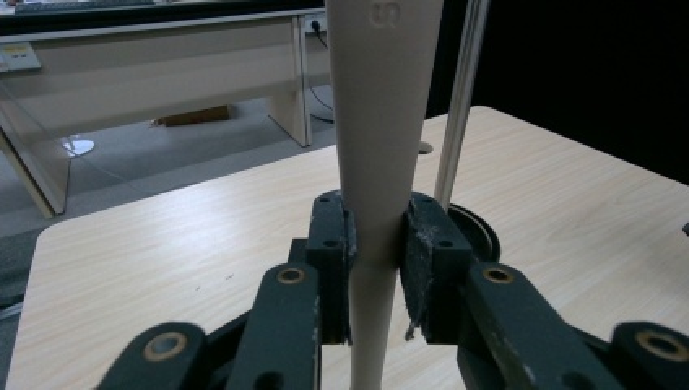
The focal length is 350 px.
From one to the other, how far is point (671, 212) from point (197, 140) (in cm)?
220.1

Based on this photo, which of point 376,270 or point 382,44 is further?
point 376,270

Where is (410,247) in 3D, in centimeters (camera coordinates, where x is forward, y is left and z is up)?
(9.3, -1.7, -1.4)

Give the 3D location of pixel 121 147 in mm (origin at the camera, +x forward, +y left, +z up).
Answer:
(2095, 1337, 289)

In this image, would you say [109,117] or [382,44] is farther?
[109,117]

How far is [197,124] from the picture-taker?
236.5 centimetres

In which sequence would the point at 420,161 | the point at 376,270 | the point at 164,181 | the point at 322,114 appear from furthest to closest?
the point at 322,114, the point at 164,181, the point at 420,161, the point at 376,270

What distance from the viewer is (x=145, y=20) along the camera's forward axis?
54.06 inches

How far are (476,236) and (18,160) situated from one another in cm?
178.2

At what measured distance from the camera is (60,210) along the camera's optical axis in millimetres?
1557

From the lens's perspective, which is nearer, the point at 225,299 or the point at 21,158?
the point at 225,299

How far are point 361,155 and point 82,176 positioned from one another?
222.2 centimetres

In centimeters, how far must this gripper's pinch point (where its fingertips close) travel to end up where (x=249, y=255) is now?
31.9

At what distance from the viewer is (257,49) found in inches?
65.26

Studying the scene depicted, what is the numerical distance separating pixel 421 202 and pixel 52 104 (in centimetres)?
177.3

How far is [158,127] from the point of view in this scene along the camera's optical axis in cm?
232.7

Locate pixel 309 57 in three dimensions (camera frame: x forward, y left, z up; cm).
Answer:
(179.8, 17.9, 70.4)

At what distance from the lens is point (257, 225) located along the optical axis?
1.470 ft

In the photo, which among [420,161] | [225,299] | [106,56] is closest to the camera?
[225,299]

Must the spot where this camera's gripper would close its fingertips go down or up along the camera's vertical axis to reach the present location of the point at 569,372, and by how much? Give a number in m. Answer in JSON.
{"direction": "down", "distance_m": 0.018}

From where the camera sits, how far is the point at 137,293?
1.171ft

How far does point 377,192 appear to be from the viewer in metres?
0.087

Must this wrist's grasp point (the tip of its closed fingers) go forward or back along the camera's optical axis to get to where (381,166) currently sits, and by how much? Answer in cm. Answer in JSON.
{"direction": "back", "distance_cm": 3.0}

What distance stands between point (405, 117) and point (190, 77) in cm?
173.3

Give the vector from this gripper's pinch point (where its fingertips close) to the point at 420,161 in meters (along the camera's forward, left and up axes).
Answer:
(0.474, -0.116, 0.064)

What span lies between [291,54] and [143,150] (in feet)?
3.480

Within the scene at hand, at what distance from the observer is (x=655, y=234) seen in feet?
1.401
